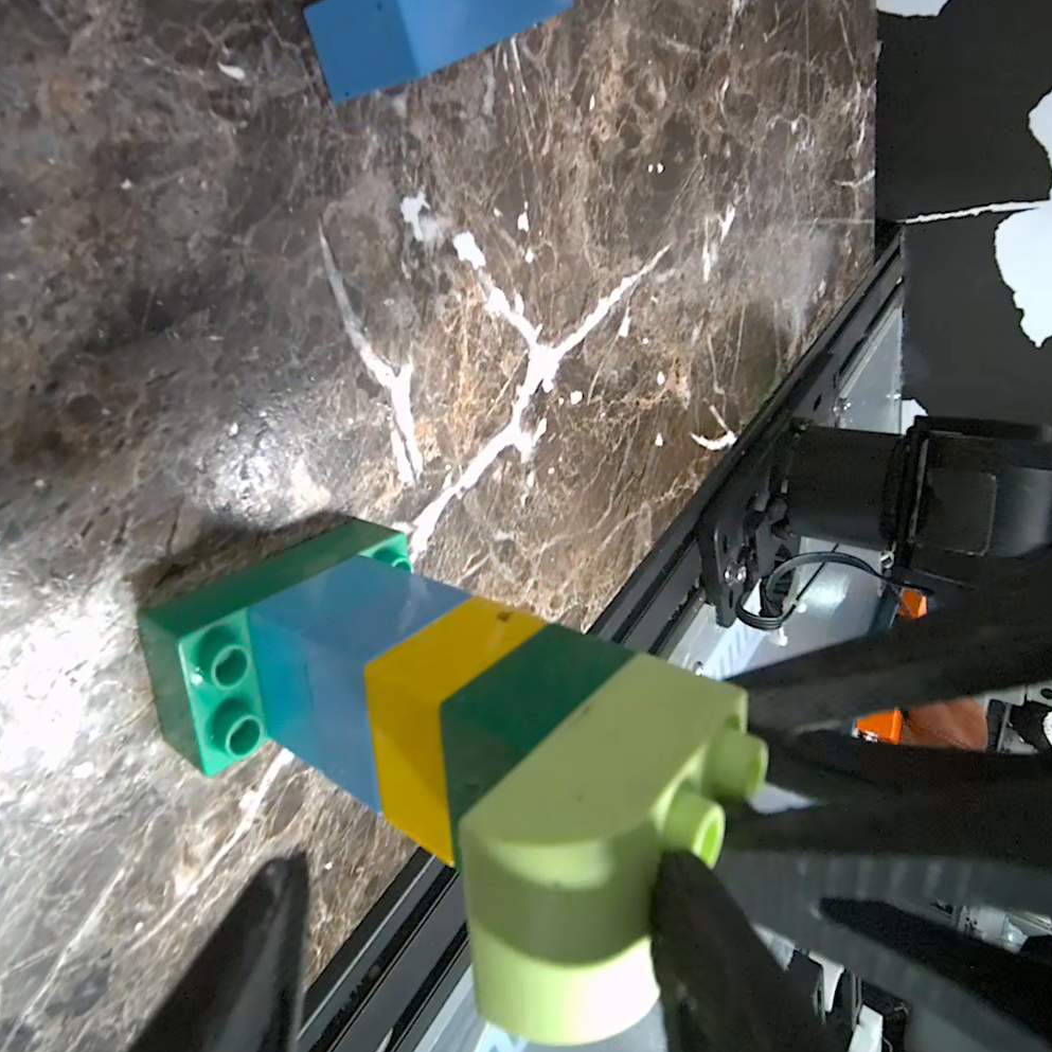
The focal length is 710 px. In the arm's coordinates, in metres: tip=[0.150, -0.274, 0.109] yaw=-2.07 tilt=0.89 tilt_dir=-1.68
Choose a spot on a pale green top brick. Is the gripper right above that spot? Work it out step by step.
Pale green top brick: pixel (570, 853)
Going straight down, the gripper lands at: (470, 883)
Error right in the image ≈ 0.003 m
Error up in the image ≈ 0.009 m
Image right, in the arm's axes = (cos(yaw), sin(yaw)) = (cos(-2.07), sin(-2.07)) = (-0.479, -0.878)
Image up, in the arm's axes = (-sin(yaw), cos(yaw)) = (0.878, -0.479)
Move = error right · image right + error up · image up = 0.003 · (-0.479, -0.878) + 0.009 · (0.878, -0.479) = (0.006, -0.007) m
Target = tip + move = (0.150, -0.274) + (0.006, -0.007) = (0.156, -0.281) m
Length of the move = √(0.006² + (-0.007)²) = 0.009 m
Lined up (within 0.02 m)? 0.009 < 0.02, so yes
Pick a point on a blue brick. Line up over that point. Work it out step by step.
Blue brick: pixel (439, 6)
Going straight down, the gripper lands at: (470, 883)
Error right in the image ≈ 0.059 m (measured in the arm's xy plane; from this camera angle, the point appears left of the landing spot)
Error up in the image ≈ 0.134 m
Image right, in the arm's axes = (cos(yaw), sin(yaw)) = (cos(-2.07), sin(-2.07)) = (-0.479, -0.878)
Image up, in the arm's axes = (-sin(yaw), cos(yaw)) = (0.878, -0.479)
Move = error right · image right + error up · image up = 0.059 · (-0.479, -0.878) + 0.134 · (0.878, -0.479) = (0.089, -0.116) m
Target = tip + move = (0.150, -0.274) + (0.089, -0.116) = (0.239, -0.390) m
Length of the move = √(0.089² + (-0.116)²) = 0.146 m
Lined up before moving (within 0.02 m)? 0.146 ≥ 0.02, so no
